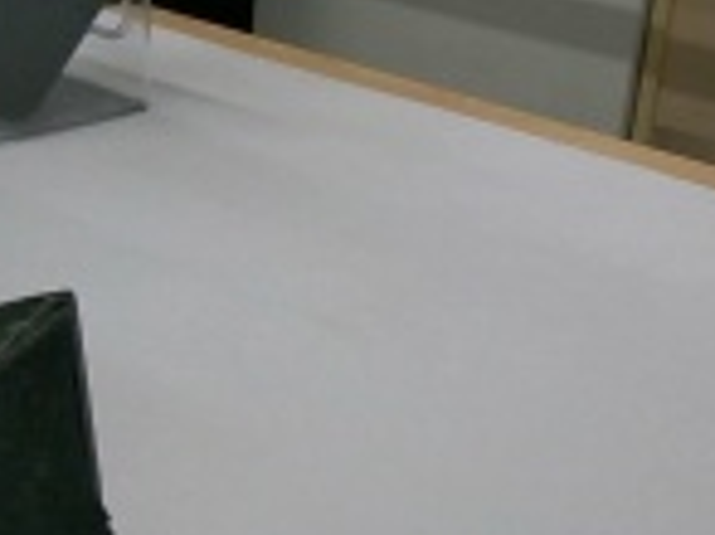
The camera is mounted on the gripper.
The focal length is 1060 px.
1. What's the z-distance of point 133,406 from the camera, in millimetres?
287 mm
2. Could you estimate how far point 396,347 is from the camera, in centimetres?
32.2 cm
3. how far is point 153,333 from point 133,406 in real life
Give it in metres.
0.040 m
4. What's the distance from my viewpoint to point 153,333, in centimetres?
32.3 cm
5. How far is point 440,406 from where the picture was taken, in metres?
0.293 m
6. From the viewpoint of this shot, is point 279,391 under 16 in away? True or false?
True
